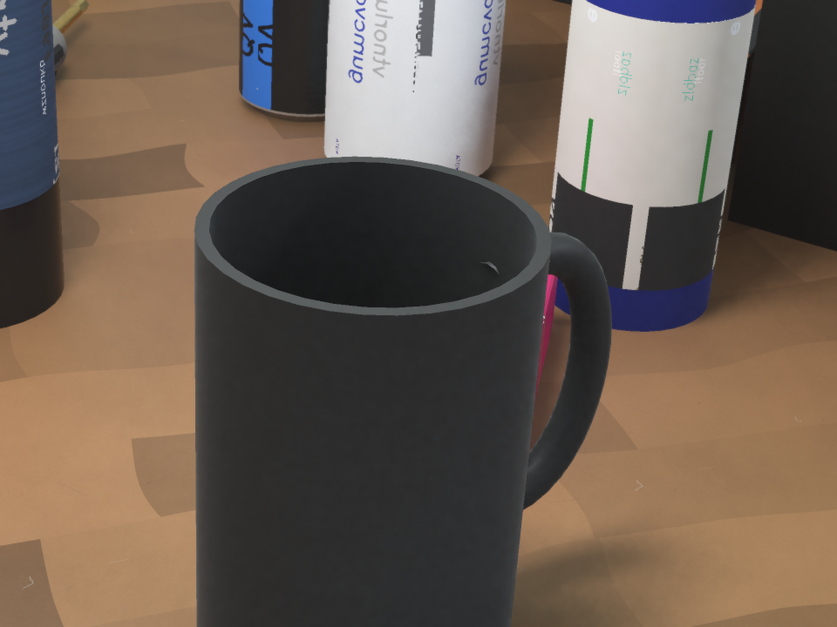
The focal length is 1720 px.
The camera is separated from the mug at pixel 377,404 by 333 millimetres.
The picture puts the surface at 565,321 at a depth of 555 millimetres.
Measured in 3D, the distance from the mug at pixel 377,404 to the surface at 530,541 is 129 millimetres.
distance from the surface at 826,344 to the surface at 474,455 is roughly 237 millimetres
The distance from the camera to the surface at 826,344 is 552 millimetres.
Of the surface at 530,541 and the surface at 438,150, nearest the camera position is the surface at 530,541.
